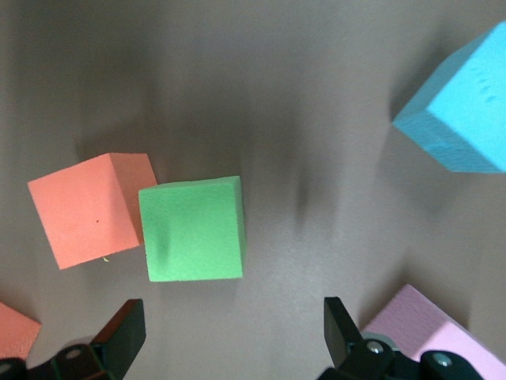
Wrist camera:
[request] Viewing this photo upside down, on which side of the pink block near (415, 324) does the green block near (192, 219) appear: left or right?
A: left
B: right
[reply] B
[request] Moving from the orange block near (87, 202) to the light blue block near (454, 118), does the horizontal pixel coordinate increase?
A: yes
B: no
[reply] A
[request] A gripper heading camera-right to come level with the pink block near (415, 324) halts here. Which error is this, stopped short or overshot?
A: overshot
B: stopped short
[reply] B
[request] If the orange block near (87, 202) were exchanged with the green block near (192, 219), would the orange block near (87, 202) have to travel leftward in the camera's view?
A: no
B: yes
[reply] A
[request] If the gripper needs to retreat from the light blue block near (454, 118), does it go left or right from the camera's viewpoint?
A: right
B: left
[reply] B
